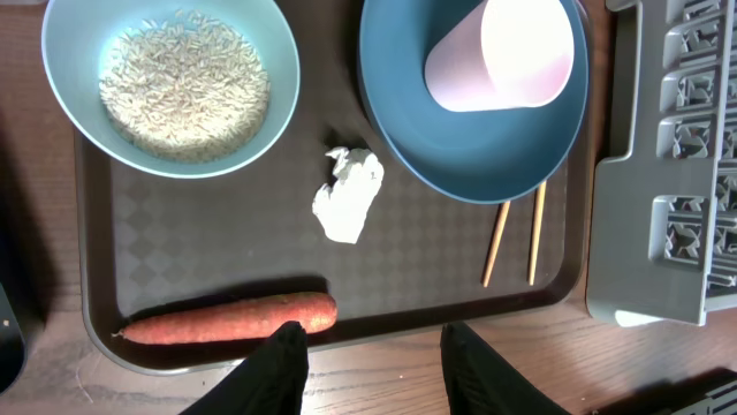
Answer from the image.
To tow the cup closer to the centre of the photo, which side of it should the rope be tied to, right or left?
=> Left
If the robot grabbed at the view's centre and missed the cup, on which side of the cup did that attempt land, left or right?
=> Left
